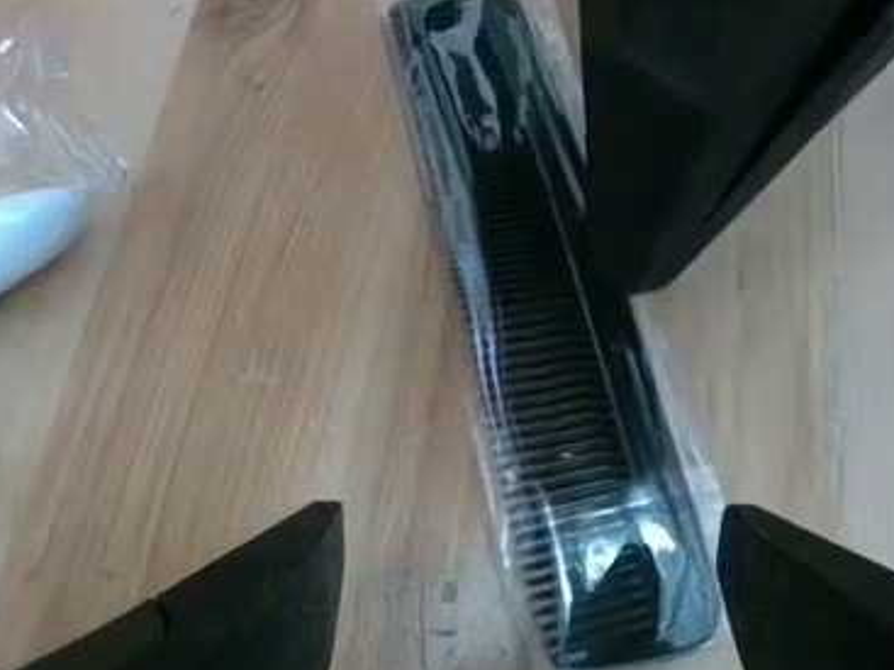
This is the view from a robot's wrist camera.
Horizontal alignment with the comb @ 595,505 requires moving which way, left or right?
right
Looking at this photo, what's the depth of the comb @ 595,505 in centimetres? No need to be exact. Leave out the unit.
13
